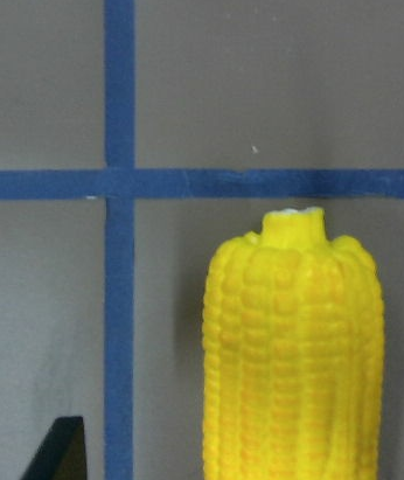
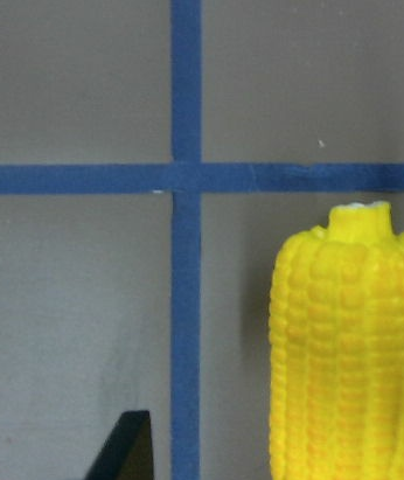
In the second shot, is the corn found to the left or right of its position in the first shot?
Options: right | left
right
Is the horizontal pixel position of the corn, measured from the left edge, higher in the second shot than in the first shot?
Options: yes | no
yes
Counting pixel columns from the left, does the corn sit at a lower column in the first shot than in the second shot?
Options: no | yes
yes
